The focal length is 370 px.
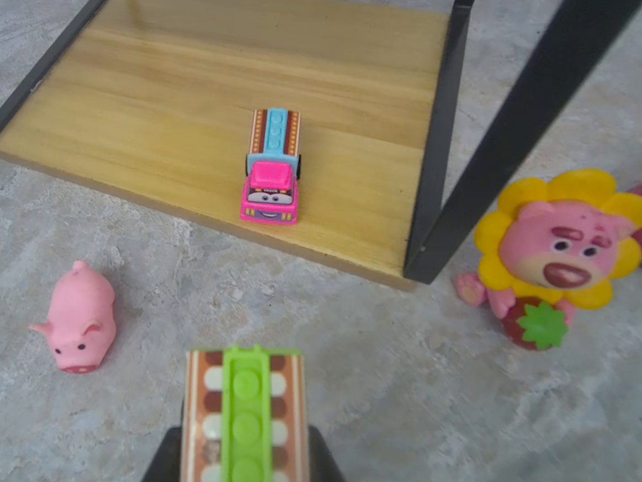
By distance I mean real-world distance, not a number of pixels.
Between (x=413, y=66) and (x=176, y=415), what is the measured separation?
0.792ft

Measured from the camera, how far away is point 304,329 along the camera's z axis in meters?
0.188

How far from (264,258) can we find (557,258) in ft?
0.411

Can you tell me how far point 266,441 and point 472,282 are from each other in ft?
0.472

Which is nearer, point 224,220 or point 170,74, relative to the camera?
point 224,220

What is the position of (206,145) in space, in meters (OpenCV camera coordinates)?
(-0.073, -0.055, 0.221)

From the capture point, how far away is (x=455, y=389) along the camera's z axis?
0.183 meters

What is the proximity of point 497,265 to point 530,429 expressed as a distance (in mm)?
65

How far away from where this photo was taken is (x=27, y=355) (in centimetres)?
16.7

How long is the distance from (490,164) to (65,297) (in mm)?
178

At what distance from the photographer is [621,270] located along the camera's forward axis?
0.176 metres

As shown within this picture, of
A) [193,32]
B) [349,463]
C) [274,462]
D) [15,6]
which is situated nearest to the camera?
[274,462]

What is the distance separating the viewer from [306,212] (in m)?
0.205

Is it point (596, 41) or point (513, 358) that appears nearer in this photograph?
point (596, 41)

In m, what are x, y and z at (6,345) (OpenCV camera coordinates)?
(-0.166, 0.052, 0.168)

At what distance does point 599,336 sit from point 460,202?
0.374 ft

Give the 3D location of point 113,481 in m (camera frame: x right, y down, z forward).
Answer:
(-0.091, 0.099, 0.149)

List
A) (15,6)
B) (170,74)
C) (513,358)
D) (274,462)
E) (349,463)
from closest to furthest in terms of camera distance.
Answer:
(274,462) < (349,463) < (513,358) < (170,74) < (15,6)

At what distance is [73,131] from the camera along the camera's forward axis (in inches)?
8.65

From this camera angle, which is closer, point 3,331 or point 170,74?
point 3,331

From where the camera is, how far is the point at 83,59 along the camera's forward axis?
0.251m

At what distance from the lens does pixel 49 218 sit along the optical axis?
20.3 centimetres

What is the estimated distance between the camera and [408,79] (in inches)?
10.02
